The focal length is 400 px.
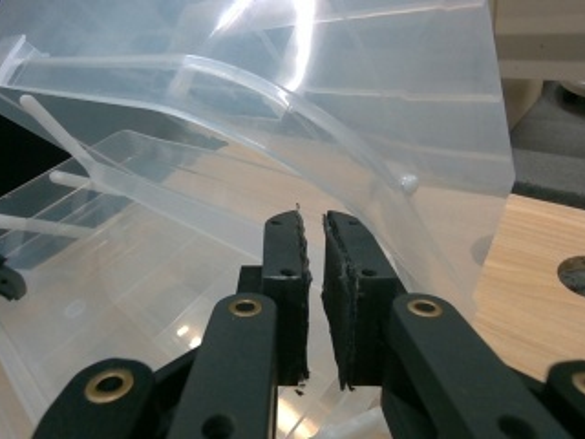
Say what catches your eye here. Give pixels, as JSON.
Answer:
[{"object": "raised lid", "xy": [276, 83]}]

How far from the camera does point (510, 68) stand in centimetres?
125.2

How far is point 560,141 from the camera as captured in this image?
4.862 feet

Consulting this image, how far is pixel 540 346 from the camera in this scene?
0.296 m

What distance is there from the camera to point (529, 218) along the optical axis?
1.312 feet

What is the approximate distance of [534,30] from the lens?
1.155 m

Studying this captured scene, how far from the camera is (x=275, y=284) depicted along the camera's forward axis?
0.080 meters

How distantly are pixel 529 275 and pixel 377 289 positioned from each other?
1.081 ft

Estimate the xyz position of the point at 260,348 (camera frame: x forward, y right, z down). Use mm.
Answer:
(62, -5, 20)

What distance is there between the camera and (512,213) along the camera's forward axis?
410mm

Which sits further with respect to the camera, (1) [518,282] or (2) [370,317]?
(1) [518,282]

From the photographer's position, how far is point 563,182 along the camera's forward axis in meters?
1.307

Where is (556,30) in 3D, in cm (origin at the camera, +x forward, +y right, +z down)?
(112.0, 73.3, -52.6)

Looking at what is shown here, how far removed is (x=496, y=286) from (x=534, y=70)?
114.6cm

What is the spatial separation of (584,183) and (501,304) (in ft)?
4.014

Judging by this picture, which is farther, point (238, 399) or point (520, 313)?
point (520, 313)
